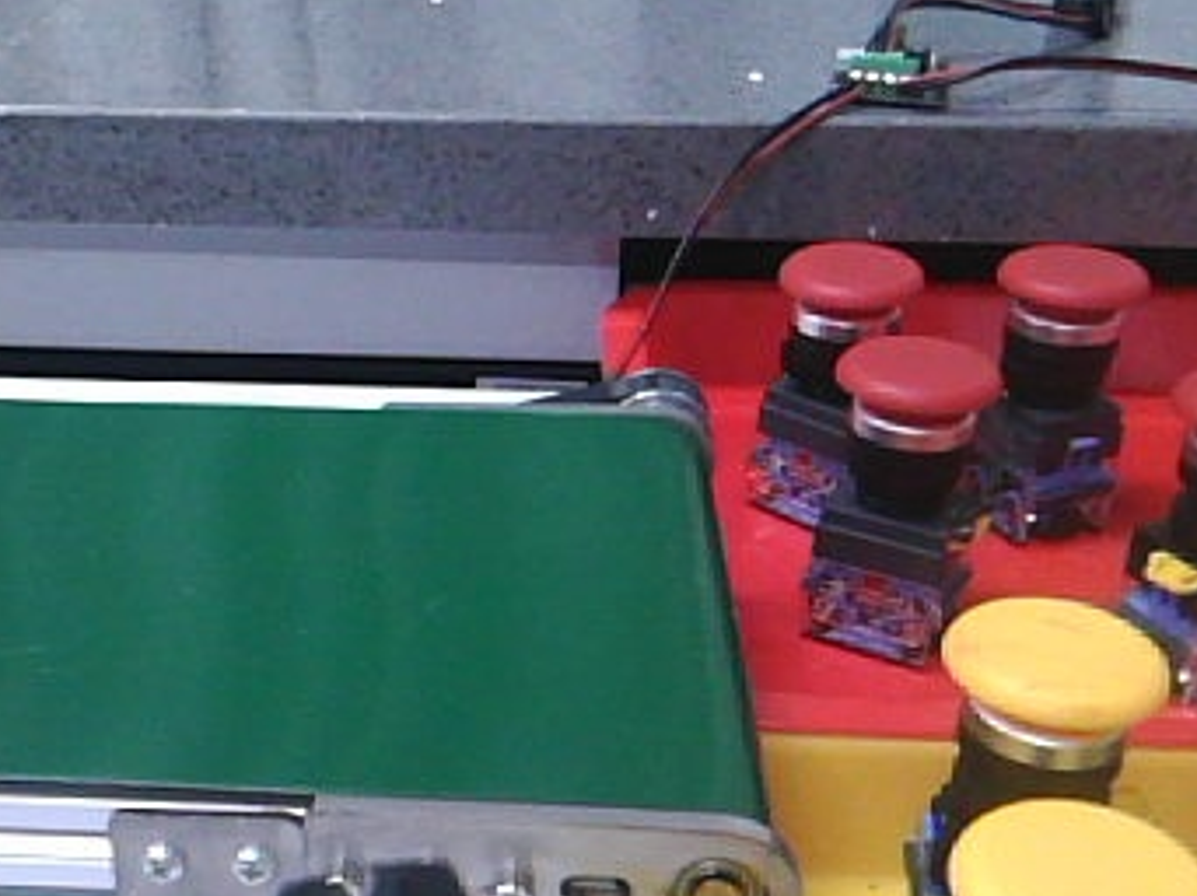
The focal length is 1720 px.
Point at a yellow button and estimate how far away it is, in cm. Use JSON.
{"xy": [1069, 666], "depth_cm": 30.7}
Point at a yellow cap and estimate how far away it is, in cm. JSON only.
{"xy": [1076, 890], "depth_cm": 25.4}
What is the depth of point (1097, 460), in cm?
47.7
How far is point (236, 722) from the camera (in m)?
0.307
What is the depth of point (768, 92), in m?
0.555
